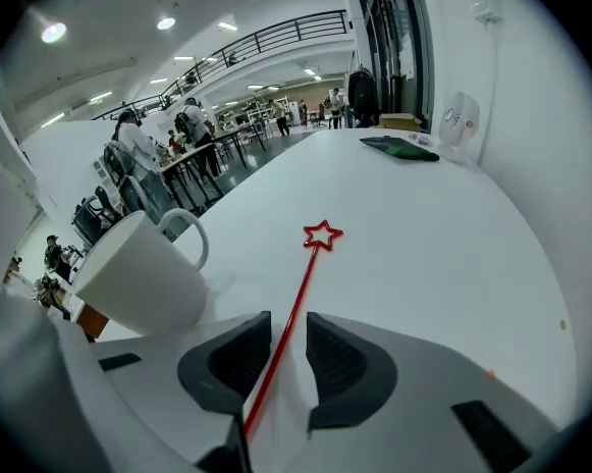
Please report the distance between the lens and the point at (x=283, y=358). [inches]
About 3.6 inches from the camera.
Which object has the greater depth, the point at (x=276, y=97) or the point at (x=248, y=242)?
The farther one is the point at (x=276, y=97).
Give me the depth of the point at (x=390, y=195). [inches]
It's roughly 8.1 inches from the lens.
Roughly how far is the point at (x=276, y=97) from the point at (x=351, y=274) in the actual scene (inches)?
That's roughly 221.5 inches.
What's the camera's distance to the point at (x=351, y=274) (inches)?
5.2 inches.
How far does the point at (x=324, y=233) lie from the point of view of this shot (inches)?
Approximately 6.8 inches.
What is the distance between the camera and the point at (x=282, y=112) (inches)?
I'd estimate 150.8 inches.
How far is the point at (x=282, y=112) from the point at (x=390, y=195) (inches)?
Straight line: 202.3 inches.
